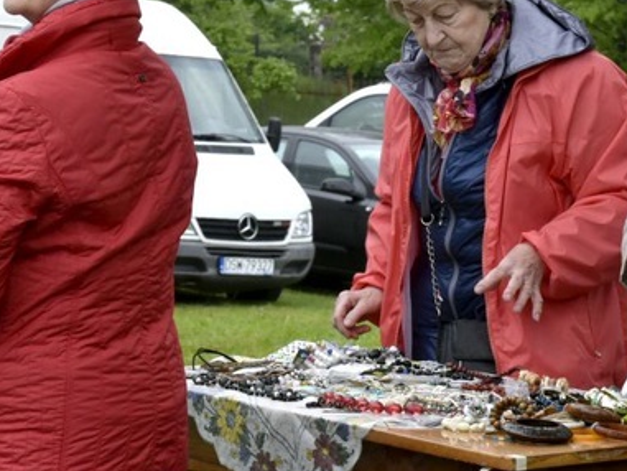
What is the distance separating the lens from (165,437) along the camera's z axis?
126 inches

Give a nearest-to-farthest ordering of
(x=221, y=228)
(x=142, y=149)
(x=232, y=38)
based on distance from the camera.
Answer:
1. (x=142, y=149)
2. (x=221, y=228)
3. (x=232, y=38)

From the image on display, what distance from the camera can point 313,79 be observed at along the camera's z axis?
36.8m

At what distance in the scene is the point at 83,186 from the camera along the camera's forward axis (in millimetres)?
3027

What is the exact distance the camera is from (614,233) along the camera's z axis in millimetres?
4127

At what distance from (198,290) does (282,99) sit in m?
20.8

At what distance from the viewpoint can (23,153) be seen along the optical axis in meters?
2.97

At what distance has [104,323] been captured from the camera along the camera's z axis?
310cm

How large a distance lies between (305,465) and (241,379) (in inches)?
18.3

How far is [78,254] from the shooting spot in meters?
3.07

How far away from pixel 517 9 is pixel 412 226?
1.94 feet

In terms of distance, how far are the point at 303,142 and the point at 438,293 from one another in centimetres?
1102

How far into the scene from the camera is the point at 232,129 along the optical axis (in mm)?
13961

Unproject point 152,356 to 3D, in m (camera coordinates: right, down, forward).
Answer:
(-0.29, 0.22, 3.19)

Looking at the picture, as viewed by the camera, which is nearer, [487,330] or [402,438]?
[402,438]

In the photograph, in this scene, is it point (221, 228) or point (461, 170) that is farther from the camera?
point (221, 228)

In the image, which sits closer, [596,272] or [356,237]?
[596,272]

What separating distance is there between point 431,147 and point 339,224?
1029 centimetres

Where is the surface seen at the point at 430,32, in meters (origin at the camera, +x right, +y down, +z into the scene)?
(0.28, -0.49, 4.22)

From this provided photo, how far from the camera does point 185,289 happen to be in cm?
1377

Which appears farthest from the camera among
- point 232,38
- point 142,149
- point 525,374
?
point 232,38

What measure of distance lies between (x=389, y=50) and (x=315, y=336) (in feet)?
46.3

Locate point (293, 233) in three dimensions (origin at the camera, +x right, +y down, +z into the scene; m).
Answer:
(-0.15, -0.02, 13.35)
